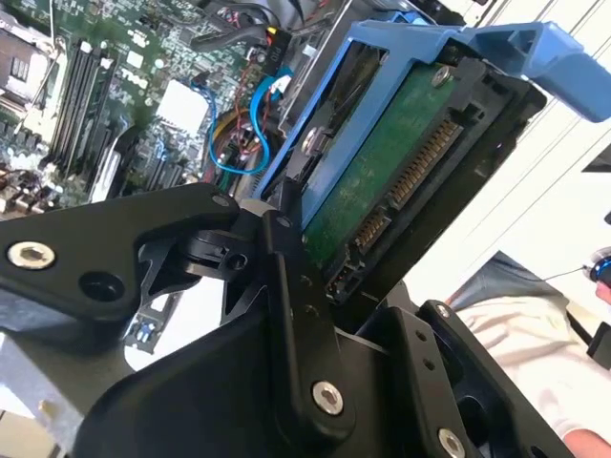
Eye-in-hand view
How far is the point at (242,277) from me, looking through this camera? (in m) Digits only.

0.11

Estimate the distance between the camera and the point at (159,41). (in m) Digits only.

0.37

I'm trying to tell which is farther from the camera, the point at (246,286) or the point at (490,312).

point at (490,312)

Has the point at (31,241) got more than 0.04 metres of space between it and the camera?

Yes

Tell me how far into the scene the point at (89,380) sits, measured from the camera. (in m) Digits only.

0.06

The point at (172,132) is how far from the camera? (in m) Digits only.

0.41

